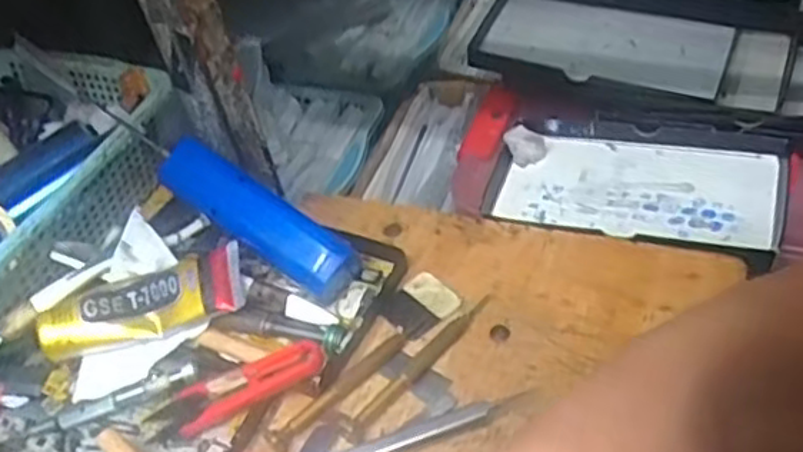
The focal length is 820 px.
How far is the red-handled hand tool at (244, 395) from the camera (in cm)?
43.2
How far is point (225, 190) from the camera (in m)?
0.480
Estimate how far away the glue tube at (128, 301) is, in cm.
47.0
